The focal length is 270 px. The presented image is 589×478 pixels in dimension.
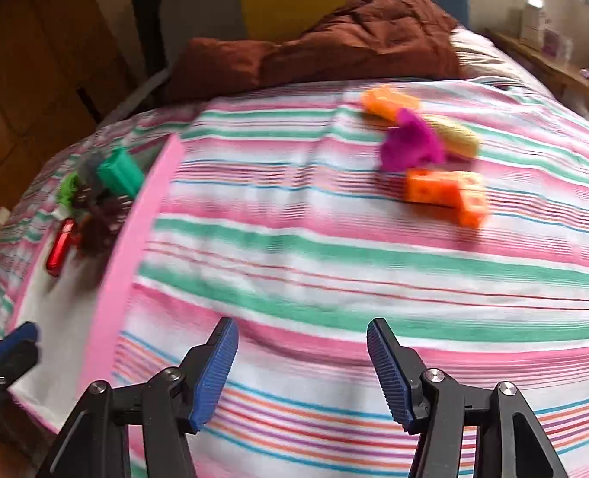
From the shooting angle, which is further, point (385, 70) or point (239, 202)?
point (385, 70)

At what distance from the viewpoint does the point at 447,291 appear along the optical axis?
14.0 cm

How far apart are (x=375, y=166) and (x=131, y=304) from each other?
0.735 feet

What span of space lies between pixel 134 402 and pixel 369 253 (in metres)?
0.150

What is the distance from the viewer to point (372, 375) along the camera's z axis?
0.120 m

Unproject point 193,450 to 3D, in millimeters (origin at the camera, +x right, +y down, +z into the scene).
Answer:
(-57, 114, 103)

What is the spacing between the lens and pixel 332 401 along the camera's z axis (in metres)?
0.115

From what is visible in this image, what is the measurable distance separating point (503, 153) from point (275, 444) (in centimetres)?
31.3

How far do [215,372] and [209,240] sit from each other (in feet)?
0.406

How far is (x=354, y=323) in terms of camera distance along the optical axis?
0.140m

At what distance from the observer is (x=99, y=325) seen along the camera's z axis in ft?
0.428

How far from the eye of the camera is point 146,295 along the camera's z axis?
0.171 m

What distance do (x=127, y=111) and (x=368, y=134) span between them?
0.857 m

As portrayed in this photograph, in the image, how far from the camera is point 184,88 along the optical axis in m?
0.364

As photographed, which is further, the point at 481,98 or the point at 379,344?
the point at 481,98

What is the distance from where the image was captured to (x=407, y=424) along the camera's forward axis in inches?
2.24

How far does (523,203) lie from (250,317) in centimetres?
23.5

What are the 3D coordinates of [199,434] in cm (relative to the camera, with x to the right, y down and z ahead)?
(-5.3, 10.5, 10.9)

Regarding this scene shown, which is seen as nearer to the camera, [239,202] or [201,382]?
[201,382]

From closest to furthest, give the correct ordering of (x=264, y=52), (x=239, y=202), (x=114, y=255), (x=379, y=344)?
(x=379, y=344), (x=114, y=255), (x=239, y=202), (x=264, y=52)

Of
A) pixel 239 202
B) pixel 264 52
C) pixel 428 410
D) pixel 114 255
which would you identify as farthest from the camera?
pixel 264 52

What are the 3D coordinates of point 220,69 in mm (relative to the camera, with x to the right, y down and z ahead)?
(-110, -252, 327)

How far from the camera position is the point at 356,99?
0.921 ft
